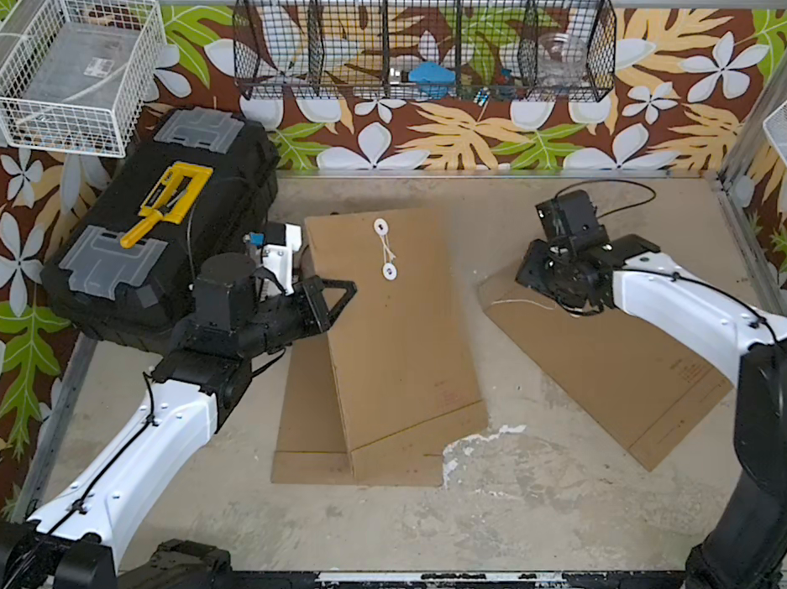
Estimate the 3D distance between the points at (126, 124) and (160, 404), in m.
0.441
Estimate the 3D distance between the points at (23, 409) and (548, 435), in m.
0.762
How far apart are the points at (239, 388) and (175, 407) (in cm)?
8.3
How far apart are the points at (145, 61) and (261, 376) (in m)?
0.499
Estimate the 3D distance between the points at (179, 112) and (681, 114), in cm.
92.0
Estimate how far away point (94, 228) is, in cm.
90.8
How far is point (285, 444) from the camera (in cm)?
89.3
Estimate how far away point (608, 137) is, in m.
1.206
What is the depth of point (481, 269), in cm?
107.9
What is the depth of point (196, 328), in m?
0.639
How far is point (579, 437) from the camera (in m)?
0.901
